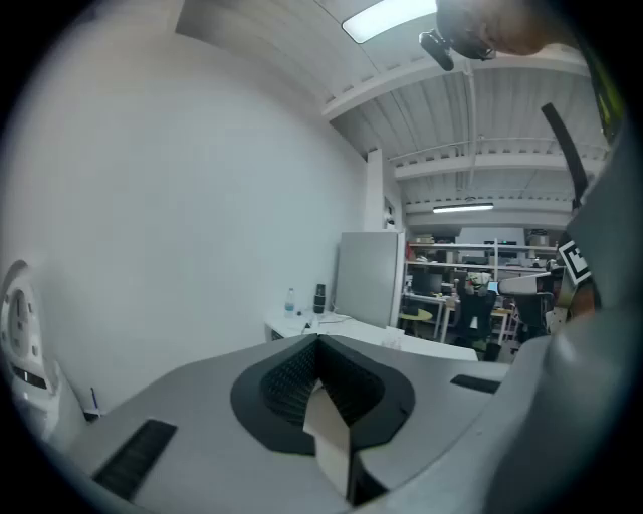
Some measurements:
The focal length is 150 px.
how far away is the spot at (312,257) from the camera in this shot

1.27m

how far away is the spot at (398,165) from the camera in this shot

2.14m

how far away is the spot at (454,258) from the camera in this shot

2.69m

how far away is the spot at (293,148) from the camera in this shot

1.09m

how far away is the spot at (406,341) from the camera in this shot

0.79m

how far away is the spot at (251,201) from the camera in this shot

0.88m

